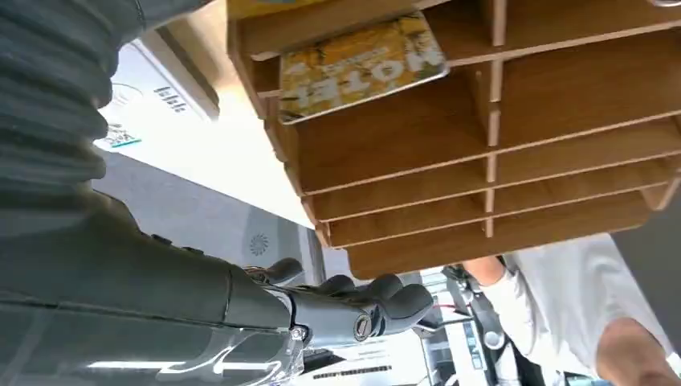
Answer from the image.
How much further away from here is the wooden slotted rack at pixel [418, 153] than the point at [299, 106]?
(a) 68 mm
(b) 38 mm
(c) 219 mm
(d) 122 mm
a
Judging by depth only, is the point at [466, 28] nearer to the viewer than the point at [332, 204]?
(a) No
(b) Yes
b
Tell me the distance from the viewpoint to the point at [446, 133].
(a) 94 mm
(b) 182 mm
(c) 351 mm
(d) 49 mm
b
